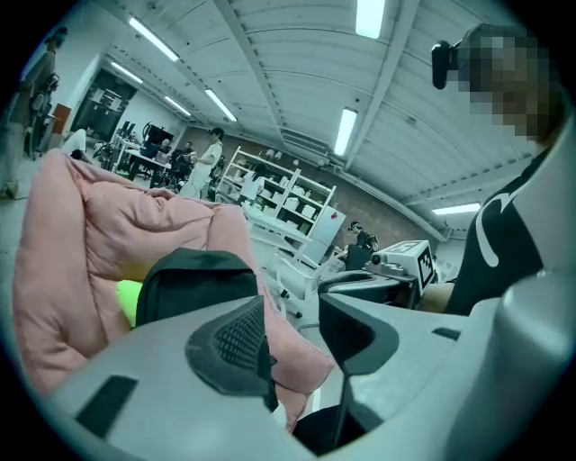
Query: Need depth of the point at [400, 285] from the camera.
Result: 0.5 ft.
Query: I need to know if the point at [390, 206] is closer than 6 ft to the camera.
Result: No.
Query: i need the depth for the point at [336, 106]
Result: 6.0 ft.
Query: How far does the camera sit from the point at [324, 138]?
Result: 9.5 ft.
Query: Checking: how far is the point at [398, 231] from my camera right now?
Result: 11.1 ft.
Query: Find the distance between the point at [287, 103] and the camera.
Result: 7.4 ft.
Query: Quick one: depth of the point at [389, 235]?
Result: 11.2 ft.
